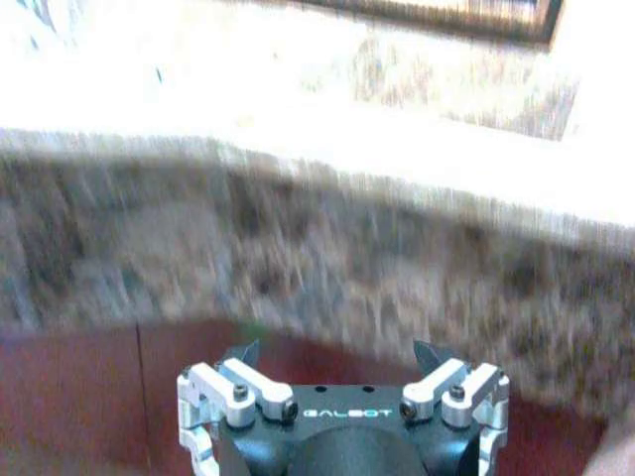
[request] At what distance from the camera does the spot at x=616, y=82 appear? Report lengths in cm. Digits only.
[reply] 55.9
